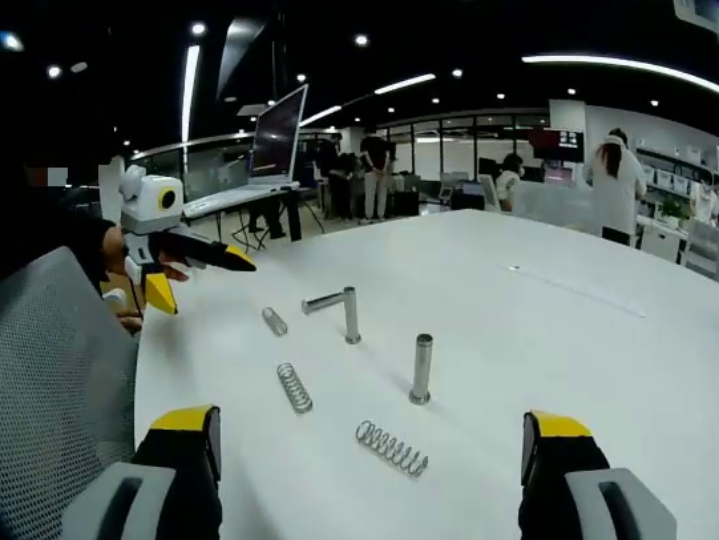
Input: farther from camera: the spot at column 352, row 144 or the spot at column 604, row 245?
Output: the spot at column 352, row 144
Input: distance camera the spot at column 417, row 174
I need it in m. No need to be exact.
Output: 5.65 m
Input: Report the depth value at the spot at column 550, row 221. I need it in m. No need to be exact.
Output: 1.04 m
